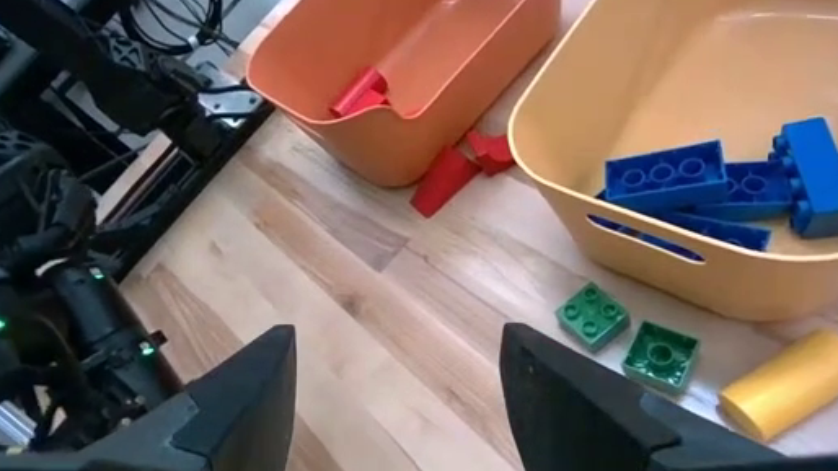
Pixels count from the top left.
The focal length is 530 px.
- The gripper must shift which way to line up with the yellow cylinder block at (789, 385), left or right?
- right
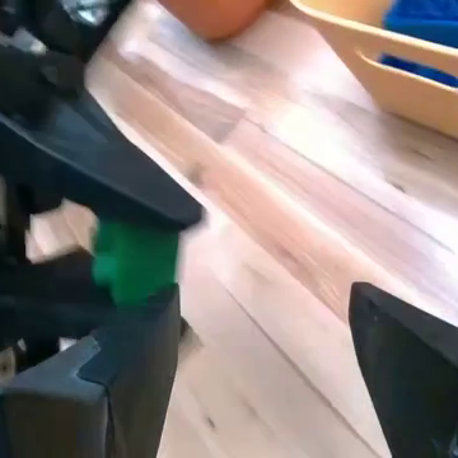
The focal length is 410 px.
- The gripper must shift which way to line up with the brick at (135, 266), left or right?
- left
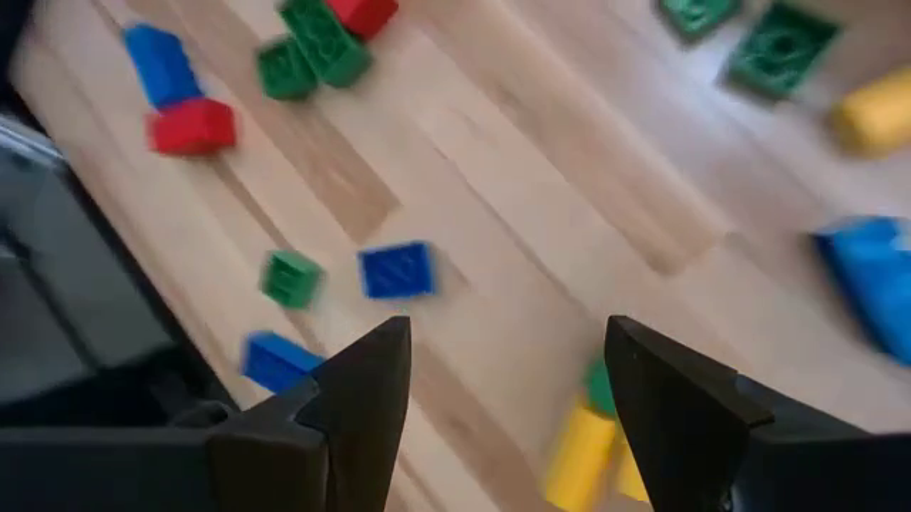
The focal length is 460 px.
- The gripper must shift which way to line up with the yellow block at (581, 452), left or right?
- right
